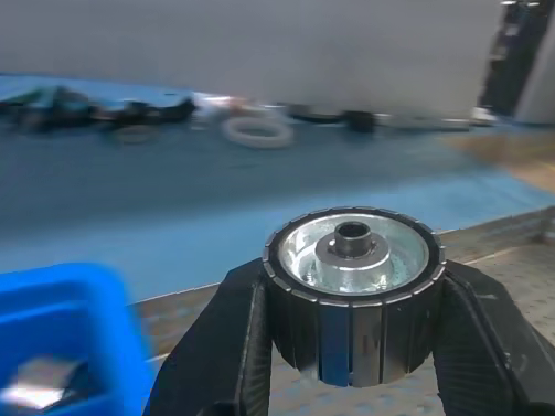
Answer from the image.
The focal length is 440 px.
How far back from the lens is the surface at (203,328) in metres? Roughly is fine.
0.07

Quick one: depth of the surface at (245,308) in metres? Roughly is fine.
0.07

From where the camera is, is the surface at (526,359) the more distant one compared to the surface at (82,124)? Yes or no?
no

